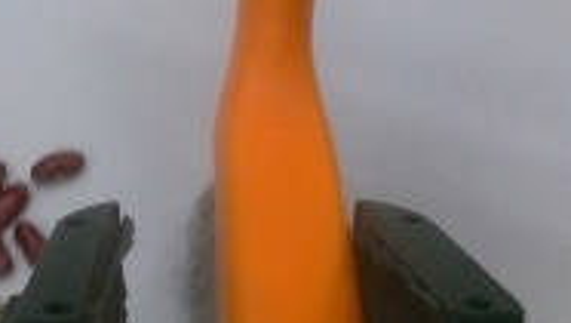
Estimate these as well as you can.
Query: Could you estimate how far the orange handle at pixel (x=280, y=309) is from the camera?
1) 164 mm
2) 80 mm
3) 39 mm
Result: 2) 80 mm
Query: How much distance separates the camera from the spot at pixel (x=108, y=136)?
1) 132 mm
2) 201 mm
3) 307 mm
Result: 2) 201 mm
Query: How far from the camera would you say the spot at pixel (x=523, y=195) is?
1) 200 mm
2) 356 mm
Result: 1) 200 mm
